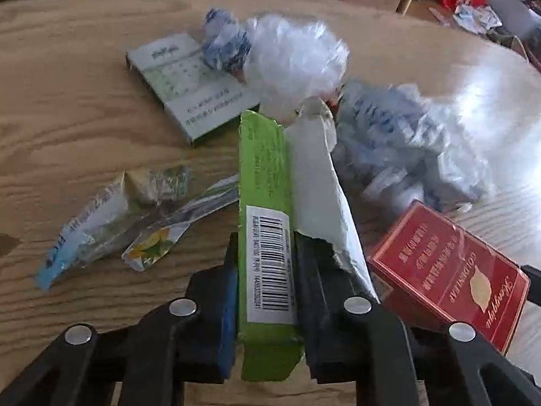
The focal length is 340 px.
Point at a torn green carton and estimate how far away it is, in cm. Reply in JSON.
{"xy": [268, 315], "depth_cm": 8.8}
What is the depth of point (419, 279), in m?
0.140
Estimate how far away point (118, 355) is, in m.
0.064
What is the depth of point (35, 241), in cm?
15.5
